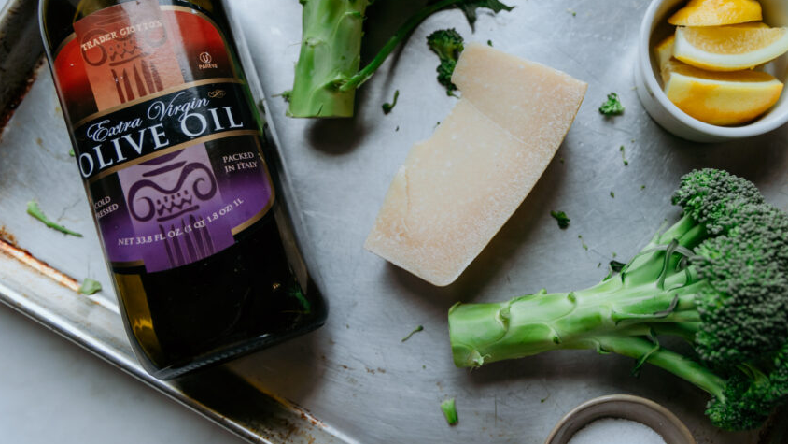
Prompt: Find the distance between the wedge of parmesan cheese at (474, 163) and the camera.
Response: Close to 413 millimetres.

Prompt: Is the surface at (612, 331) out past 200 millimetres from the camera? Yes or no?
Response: Yes

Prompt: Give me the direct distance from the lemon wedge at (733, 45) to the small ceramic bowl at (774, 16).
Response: Close to 35 millimetres.

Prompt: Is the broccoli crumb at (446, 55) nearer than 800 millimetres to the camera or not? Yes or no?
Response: Yes

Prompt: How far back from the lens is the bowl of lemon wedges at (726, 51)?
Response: The bowl of lemon wedges at (726, 51) sits about 394 millimetres away.

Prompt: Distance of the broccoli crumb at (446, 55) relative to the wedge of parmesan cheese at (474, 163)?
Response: Somewhere around 62 millimetres.

